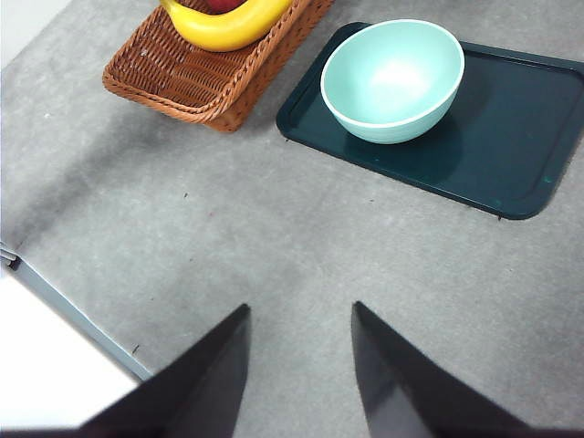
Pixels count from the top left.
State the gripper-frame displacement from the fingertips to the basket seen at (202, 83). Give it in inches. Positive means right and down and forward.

[-4.7, -1.7, 16.7]

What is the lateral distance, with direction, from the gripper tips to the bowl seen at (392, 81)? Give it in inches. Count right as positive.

3.6

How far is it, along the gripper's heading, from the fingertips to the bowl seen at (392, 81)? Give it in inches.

12.6

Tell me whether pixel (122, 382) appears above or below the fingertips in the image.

below

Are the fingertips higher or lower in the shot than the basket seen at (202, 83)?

lower

